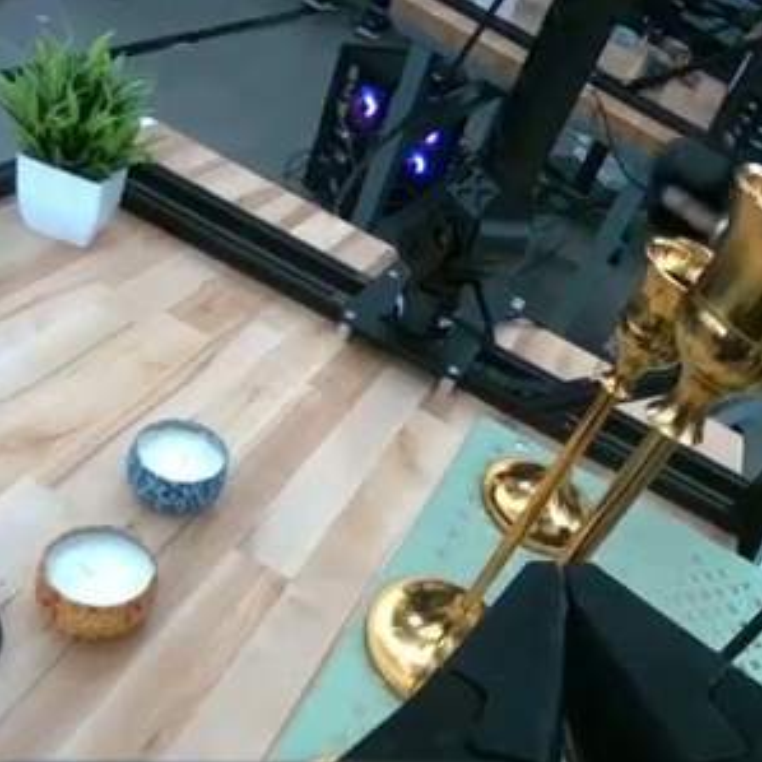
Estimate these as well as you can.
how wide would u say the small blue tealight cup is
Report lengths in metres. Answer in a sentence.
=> The width across the small blue tealight cup works out to 0.063 m.
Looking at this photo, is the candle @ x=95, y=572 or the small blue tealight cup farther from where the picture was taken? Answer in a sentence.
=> For the candle @ x=95, y=572 versus the small blue tealight cup, the deeper object is the small blue tealight cup.
